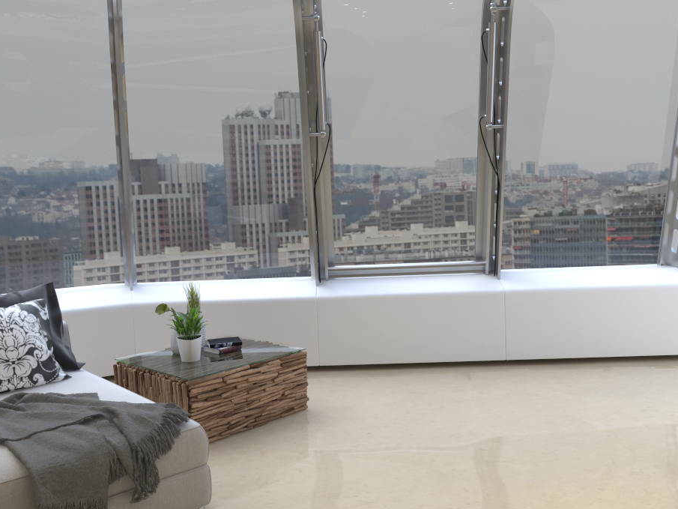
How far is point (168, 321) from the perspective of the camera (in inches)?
218

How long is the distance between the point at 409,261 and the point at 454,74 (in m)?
1.65

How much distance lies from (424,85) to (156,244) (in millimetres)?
2704

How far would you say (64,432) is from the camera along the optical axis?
2872 millimetres

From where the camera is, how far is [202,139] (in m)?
5.56

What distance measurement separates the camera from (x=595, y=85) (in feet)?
17.6

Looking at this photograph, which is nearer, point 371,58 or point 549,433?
point 549,433

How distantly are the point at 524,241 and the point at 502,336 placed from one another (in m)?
0.91

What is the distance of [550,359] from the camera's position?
5.68 m

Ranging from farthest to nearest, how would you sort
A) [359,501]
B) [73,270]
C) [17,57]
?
[73,270], [17,57], [359,501]

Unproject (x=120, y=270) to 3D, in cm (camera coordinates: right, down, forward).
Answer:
(-197, 15, 596)

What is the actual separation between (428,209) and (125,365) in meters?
2.81

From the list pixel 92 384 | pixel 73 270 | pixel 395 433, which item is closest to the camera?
pixel 92 384

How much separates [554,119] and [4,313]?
14.1 feet

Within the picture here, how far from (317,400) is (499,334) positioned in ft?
5.51

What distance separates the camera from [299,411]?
454 centimetres

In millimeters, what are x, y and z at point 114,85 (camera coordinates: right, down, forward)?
(-1824, -1372, 5371)

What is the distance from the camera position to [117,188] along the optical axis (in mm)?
5694

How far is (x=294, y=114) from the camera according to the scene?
548cm

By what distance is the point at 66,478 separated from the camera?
2610mm

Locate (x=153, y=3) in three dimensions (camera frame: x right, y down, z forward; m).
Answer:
(-1.43, -1.93, 5.08)

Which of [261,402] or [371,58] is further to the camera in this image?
[371,58]

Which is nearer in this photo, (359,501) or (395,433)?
(359,501)
